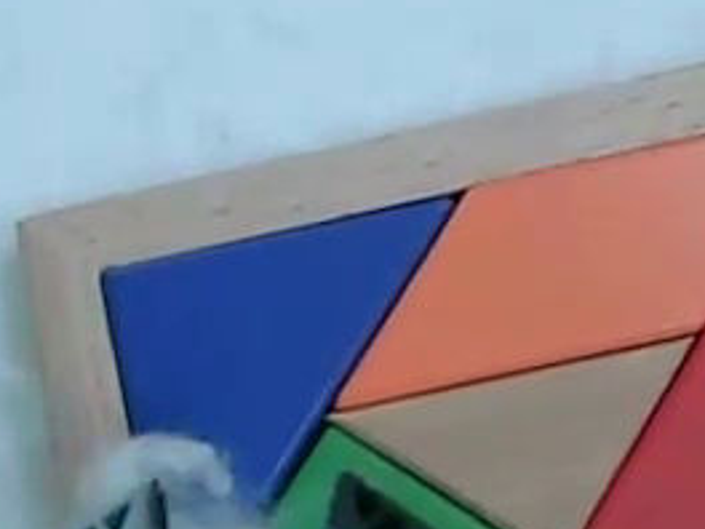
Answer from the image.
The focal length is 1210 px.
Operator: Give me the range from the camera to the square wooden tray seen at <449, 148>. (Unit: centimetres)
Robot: The z-distance from the camera to the square wooden tray seen at <449, 148> is 15 centimetres.
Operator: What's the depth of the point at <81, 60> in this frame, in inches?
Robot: The point at <81, 60> is at a depth of 6 inches.
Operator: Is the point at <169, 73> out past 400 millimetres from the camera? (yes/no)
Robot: no
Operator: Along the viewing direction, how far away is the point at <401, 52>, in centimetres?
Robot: The depth of the point at <401, 52> is 16 centimetres.
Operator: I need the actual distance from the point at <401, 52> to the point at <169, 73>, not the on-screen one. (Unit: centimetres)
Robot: Taking depth into account, the point at <401, 52> and the point at <169, 73> are 3 centimetres apart.
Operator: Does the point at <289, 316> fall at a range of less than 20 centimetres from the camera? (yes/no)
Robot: yes
